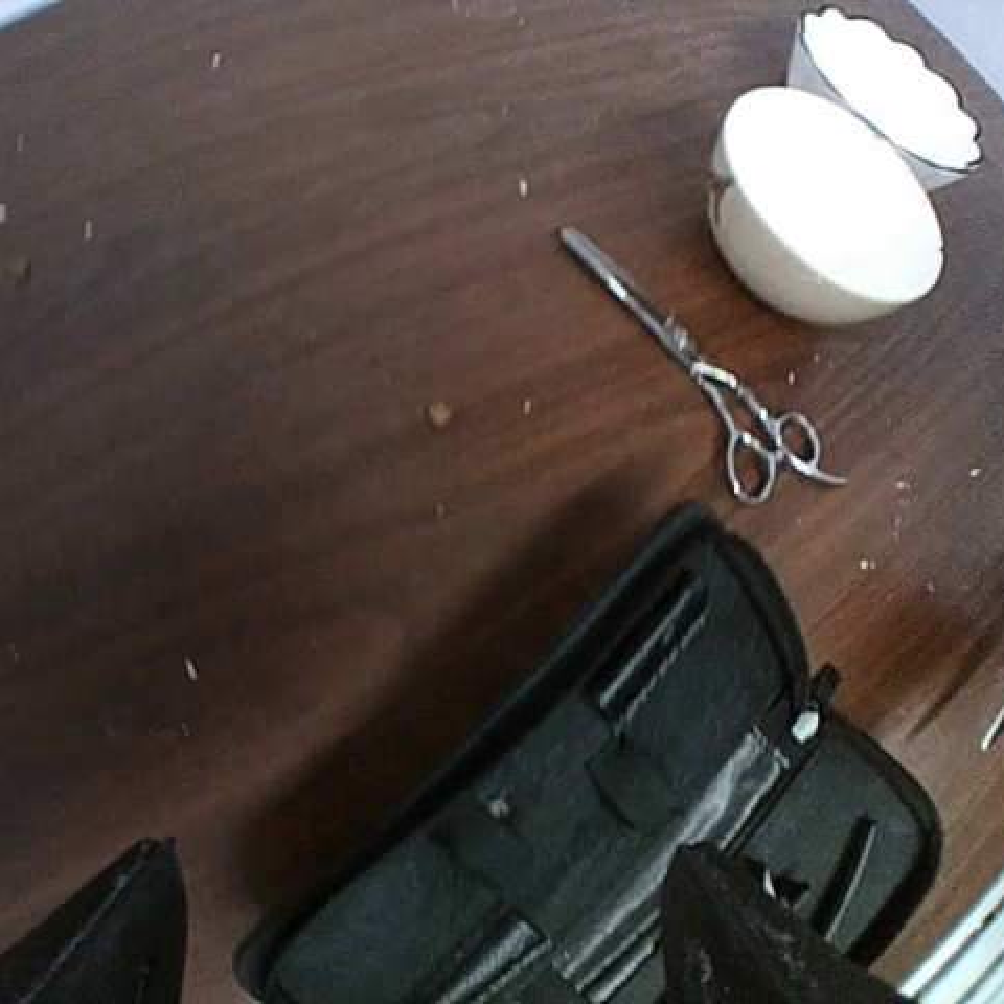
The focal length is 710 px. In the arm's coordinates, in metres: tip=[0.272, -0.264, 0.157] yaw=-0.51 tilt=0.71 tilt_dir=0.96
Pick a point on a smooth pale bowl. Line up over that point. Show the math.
Smooth pale bowl: pixel (825, 224)
Spot straight below the gripper: (392, 806)
Error right in the picture ≈ 0.203 m
Error up in the picture ≈ 0.242 m
Picture right, in the arm's axes = (cos(yaw), sin(yaw)) = (cos(-0.51), sin(-0.51)) = (0.873, -0.488)
Picture up, in the arm's axes = (-sin(yaw), cos(yaw)) = (0.488, 0.873)
Move = error right × picture right + error up × picture up = 0.203 × (0.873, -0.488) + 0.242 × (0.488, 0.873) = (0.295, 0.112) m
Target = tip + move = (0.272, -0.264) + (0.295, 0.112) = (0.567, -0.152) m
Distance to move = √(0.295² + 0.112²) = 0.316 m
Lined up before moving (within 0.02 m)? 0.316 ≥ 0.02, so no
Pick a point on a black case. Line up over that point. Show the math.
Black case: pixel (672, 726)
Spot straight below the gripper: (392, 806)
Error right in the picture ≈ 0.096 m
Error up in the picture ≈ 0.021 m
Picture right, in the arm's axes = (cos(yaw), sin(yaw)) = (cos(-0.51), sin(-0.51)) = (0.873, -0.488)
Picture up, in the arm's axes = (-sin(yaw), cos(yaw)) = (0.488, 0.873)
Move = error right × picture right + error up × picture up = 0.096 × (0.873, -0.488) + 0.021 × (0.488, 0.873) = (0.094, -0.029) m
Target = tip + move = (0.272, -0.264) + (0.094, -0.029) = (0.366, -0.293) m
Distance to move = √(0.094² + (-0.029)²) = 0.098 m
Lined up before moving (within 0.02 m)? 0.098 ≥ 0.02, so no
